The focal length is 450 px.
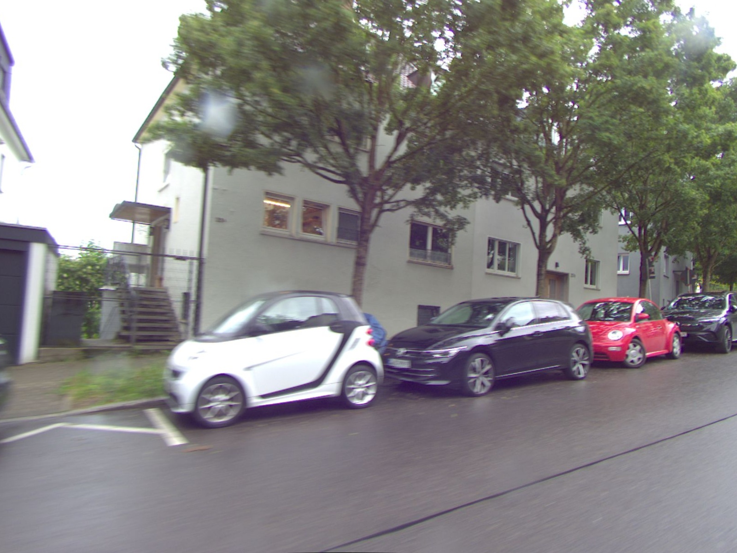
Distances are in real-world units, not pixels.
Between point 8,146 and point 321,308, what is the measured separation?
1797cm

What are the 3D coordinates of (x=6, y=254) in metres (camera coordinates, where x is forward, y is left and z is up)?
(8.76, 7.27, 0.42)

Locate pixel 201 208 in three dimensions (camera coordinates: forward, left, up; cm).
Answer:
(1103, 412, 162)

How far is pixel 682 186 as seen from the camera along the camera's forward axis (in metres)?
13.4

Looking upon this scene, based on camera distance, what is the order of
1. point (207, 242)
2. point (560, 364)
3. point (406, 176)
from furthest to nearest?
point (207, 242) → point (406, 176) → point (560, 364)

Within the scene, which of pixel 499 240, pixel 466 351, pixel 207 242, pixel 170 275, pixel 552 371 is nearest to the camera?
pixel 466 351

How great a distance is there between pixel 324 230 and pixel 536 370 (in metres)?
6.89

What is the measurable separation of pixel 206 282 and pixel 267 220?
4.43 m

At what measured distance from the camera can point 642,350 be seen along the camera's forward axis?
34.2 ft

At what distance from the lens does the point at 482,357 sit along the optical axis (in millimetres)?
7122

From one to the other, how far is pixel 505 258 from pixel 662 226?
578cm

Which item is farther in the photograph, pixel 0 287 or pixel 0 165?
pixel 0 165

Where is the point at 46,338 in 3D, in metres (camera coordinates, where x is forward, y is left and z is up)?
(9.15, 6.74, -1.25)

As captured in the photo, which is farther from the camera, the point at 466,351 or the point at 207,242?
the point at 207,242

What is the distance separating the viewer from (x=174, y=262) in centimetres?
1293

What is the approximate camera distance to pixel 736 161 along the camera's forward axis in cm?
1451

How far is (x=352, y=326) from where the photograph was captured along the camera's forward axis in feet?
19.6

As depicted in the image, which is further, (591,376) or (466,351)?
(591,376)

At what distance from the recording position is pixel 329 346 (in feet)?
19.3

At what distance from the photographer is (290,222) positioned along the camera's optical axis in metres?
12.3

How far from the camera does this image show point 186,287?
10.7 meters

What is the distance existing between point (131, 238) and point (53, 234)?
34.0ft

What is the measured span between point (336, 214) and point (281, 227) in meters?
1.87
